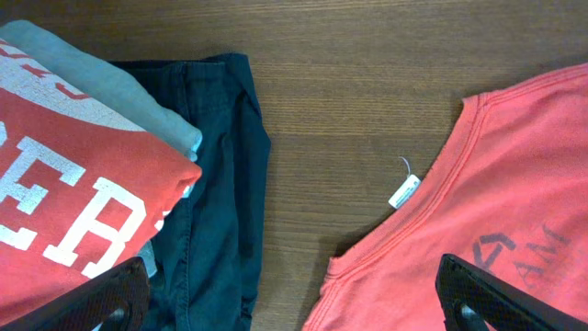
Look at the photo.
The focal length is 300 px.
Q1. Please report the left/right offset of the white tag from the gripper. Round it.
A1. right 0.10m

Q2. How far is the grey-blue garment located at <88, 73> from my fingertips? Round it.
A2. 0.21m

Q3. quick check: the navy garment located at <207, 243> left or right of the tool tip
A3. left

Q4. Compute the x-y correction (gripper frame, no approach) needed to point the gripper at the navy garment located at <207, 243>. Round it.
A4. left 0.07m / down 0.08m

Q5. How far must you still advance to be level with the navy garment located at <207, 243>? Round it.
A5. 0.11m

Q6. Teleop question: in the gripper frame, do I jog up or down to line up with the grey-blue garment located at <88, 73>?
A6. up

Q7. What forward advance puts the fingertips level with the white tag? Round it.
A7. 0.16m

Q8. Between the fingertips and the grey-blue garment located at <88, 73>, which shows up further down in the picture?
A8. the fingertips

